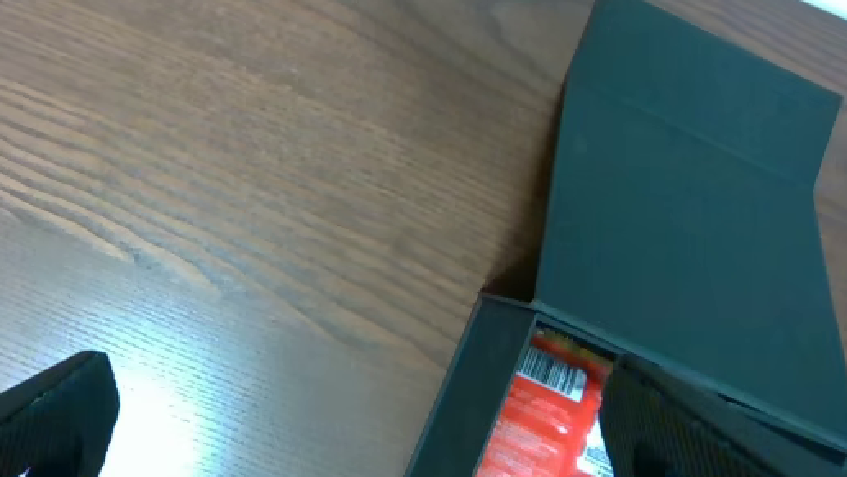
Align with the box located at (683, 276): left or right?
right
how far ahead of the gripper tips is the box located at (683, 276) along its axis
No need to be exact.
8 inches
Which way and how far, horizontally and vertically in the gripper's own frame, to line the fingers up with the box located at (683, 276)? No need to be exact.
8 inches right / 4 inches down
